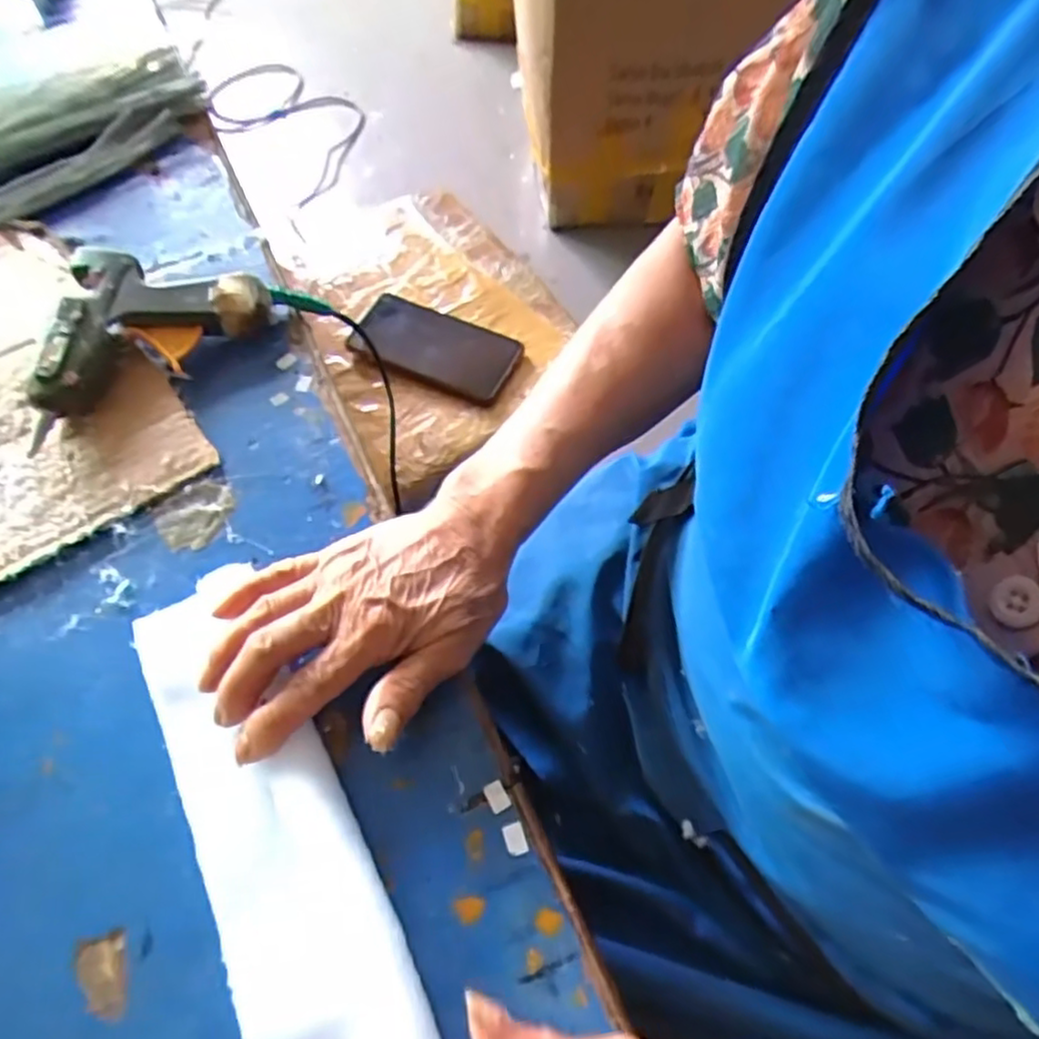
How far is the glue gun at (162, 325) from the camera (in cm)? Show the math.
Opposite edges: (28, 403), (257, 277)
True size across the line of sight: about 15.5 cm
Size in pixels = sqrt((257 - 28)^2 + (403 - 277)^2) = 261 px
Focal length: about 690 px
Distance from the camera = focal length * true size / size in pixels = 690 * 15.5 / 261 = 41.0 cm
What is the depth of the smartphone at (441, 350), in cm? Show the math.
Opposite edges: (362, 318), (511, 376)
True size across the line of sight: about 16.0 cm
Size in pixels = sqrt((511 - 362)^2 + (376 - 318)^2) = 160 px
Distance from the camera = focal length * true size / size in pixels = 690 * 16.0 / 160 = 69.0 cm
